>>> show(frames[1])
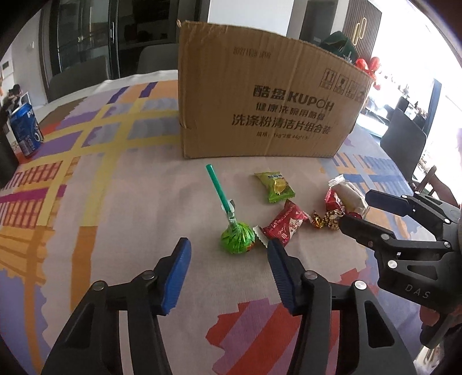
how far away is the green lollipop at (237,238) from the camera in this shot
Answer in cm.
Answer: Roughly 12.8 centimetres.
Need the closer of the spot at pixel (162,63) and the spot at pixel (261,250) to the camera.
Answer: The spot at pixel (261,250).
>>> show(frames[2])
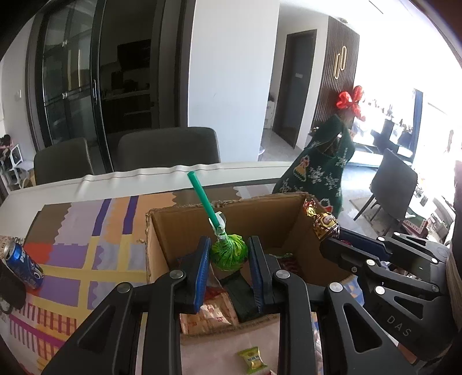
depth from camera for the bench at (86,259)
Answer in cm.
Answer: Roughly 26.8 centimetres.
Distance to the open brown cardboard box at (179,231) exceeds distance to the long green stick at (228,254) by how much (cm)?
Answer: Roughly 12.4 centimetres.
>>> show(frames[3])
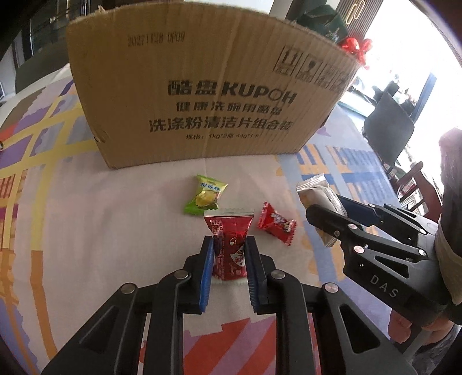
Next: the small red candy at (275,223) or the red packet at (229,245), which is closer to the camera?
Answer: The red packet.
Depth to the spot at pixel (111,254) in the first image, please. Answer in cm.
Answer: Roughly 12.2 centimetres.
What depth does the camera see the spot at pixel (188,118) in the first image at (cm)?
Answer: Roughly 15.5 centimetres.
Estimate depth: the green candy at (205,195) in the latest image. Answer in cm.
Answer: Roughly 15.0 centimetres.
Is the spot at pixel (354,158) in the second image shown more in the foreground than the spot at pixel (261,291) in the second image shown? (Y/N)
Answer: N.
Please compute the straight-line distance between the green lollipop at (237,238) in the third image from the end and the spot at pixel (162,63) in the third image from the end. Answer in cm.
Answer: Roughly 67.6 centimetres.
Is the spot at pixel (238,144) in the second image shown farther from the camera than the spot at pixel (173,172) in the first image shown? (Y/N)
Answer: Y.
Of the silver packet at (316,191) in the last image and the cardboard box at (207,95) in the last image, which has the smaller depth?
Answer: The cardboard box.
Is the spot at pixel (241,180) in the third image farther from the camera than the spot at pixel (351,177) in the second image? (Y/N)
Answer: N.
